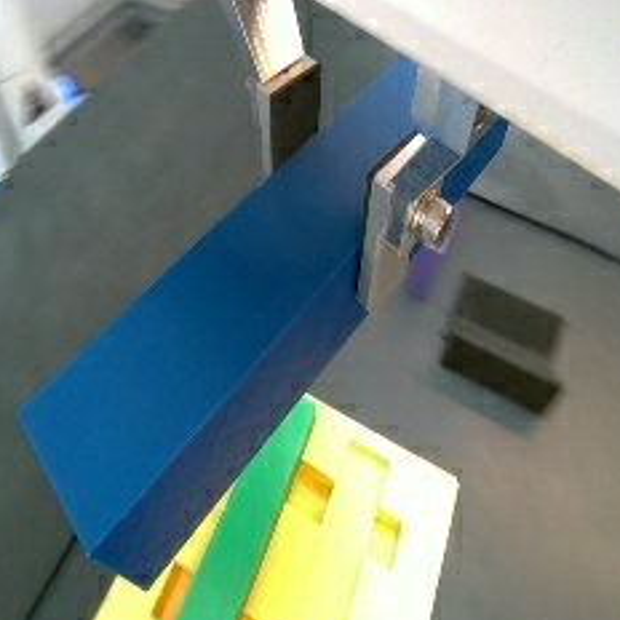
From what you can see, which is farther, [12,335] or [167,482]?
[12,335]

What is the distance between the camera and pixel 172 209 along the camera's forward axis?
482mm

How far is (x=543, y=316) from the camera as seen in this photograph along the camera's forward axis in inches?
18.99

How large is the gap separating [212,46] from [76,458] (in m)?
0.52

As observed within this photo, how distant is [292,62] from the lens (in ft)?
0.49

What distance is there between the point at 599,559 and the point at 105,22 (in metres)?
1.02

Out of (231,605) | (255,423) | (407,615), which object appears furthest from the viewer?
(407,615)

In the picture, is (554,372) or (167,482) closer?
(167,482)

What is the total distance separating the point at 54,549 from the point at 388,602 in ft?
0.97

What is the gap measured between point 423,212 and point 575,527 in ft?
1.33

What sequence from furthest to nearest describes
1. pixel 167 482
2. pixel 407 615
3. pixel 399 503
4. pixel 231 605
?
pixel 399 503
pixel 407 615
pixel 231 605
pixel 167 482

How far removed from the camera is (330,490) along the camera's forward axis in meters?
0.38

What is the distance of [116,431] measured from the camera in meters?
0.11

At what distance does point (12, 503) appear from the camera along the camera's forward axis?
34.8 centimetres

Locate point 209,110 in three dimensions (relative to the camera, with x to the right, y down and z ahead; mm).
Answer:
(-128, -190, 533)

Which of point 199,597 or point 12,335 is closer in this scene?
point 199,597

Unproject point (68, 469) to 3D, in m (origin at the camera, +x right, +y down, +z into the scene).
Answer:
(-0.063, 0.031, 0.107)

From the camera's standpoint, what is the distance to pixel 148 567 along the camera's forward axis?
125 mm

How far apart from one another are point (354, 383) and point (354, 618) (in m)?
0.19

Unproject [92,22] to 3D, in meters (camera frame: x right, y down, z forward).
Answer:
(-0.436, -0.432, 0.833)

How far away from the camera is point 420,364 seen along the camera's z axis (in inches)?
19.11

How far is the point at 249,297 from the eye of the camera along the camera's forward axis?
0.14 meters

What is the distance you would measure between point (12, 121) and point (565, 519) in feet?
2.22
